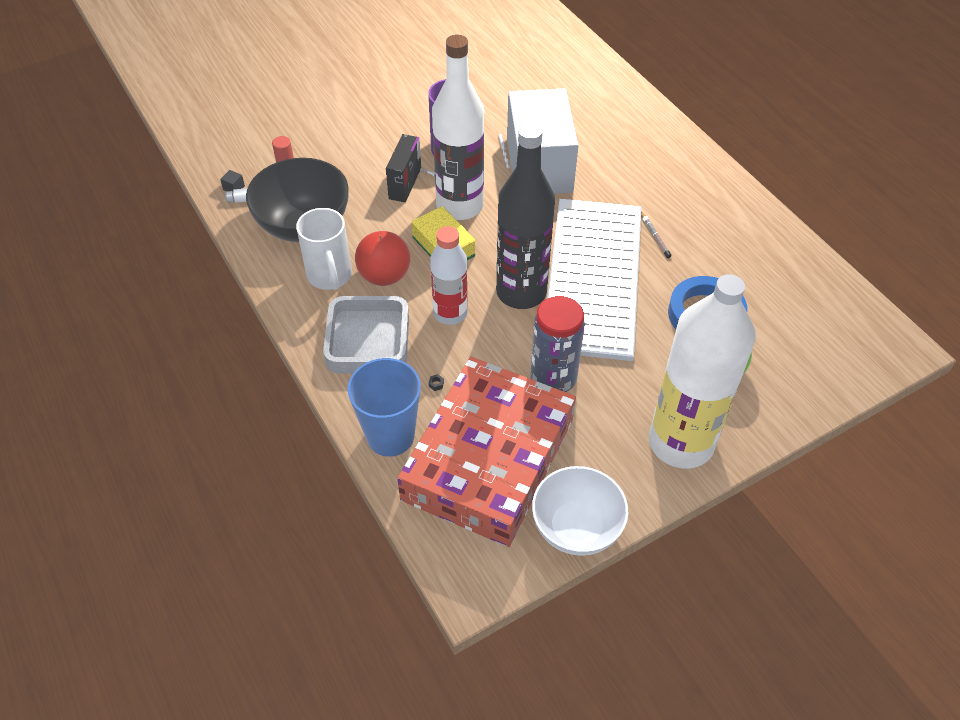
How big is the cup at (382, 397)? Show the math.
Actual size ≈ 12.3 cm
Opposite edges: (376, 452), (387, 358)
Size in pixels = sqrt((387 - 376)^2 + (452 - 358)^2) = 95 px
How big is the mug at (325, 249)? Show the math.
Actual size ≈ 12.6 cm
Opposite edges: (317, 208), (333, 289)
Size in pixels = sqrt((333 - 317)^2 + (289 - 208)^2) = 83 px
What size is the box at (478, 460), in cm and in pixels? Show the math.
Actual size ≈ 21.4 cm
Opposite edges: (449, 521), (521, 376)
Size in pixels = sqrt((521 - 449)^2 + (521 - 376)^2) = 162 px
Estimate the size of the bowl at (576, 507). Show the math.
Actual size ≈ 11.3 cm
Opposite edges: (546, 477), (612, 543)
Size in pixels = sqrt((612 - 546)^2 + (543 - 477)^2) = 93 px
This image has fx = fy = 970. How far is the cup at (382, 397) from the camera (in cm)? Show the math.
Depth = focal length * actual size / size in pixels = 970 * 12.3 / 95 = 125.6 cm
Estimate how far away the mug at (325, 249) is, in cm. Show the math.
Depth = focal length * actual size / size in pixels = 970 * 12.6 / 83 = 147.3 cm
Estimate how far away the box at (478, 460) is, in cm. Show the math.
Depth = focal length * actual size / size in pixels = 970 * 21.4 / 162 = 128.1 cm
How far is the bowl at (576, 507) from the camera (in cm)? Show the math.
Depth = focal length * actual size / size in pixels = 970 * 11.3 / 93 = 117.9 cm
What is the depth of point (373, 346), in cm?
137.9
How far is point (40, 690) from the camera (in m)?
1.890
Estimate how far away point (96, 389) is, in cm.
231.9
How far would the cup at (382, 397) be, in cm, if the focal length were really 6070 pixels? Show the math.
Depth = focal length * actual size / size in pixels = 6070 * 12.3 / 95 = 785.9 cm
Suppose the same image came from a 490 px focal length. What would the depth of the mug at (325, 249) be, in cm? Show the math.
Depth = focal length * actual size / size in pixels = 490 * 12.6 / 83 = 74.4 cm
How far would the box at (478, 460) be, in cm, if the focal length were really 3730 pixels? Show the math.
Depth = focal length * actual size / size in pixels = 3730 * 21.4 / 162 = 492.7 cm
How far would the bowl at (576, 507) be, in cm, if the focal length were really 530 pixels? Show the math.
Depth = focal length * actual size / size in pixels = 530 * 11.3 / 93 = 64.4 cm
